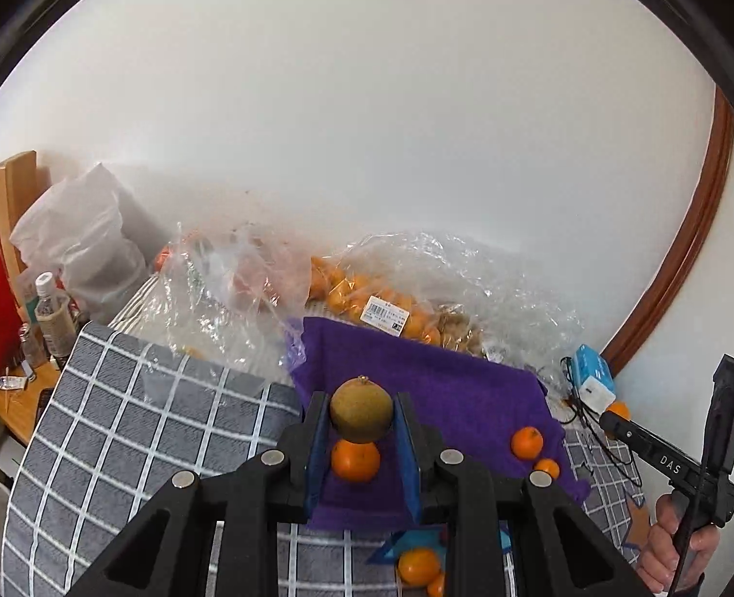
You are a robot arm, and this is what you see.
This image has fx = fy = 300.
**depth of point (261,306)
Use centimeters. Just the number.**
30.3

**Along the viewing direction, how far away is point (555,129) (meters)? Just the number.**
0.353

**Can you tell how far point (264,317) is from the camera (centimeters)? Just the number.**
30.0

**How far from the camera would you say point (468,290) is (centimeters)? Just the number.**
44.5

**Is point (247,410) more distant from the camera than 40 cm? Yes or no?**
No.

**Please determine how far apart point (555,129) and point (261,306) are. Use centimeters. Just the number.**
50.7

